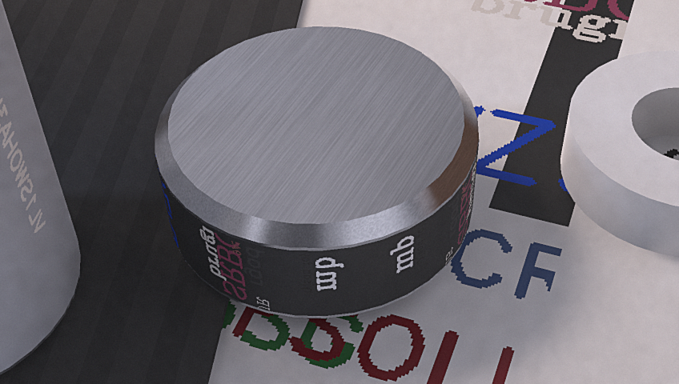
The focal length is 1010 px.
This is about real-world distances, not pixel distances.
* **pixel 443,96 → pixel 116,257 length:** 99 mm
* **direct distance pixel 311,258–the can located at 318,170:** 23 mm
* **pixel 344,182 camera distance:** 247 mm
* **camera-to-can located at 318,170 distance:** 250 mm
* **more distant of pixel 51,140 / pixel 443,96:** pixel 51,140
